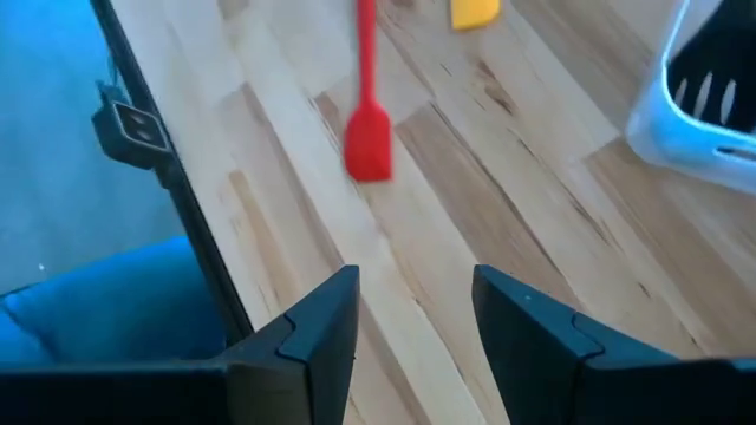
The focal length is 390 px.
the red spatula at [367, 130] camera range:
31 centimetres.
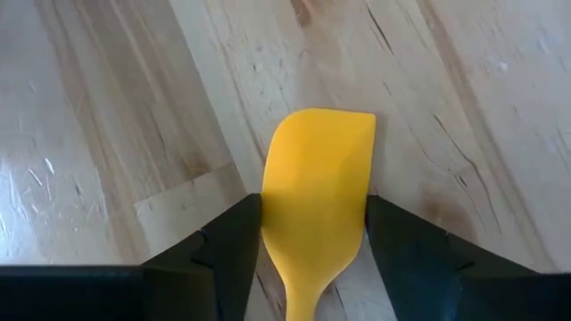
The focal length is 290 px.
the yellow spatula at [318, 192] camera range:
9 centimetres.
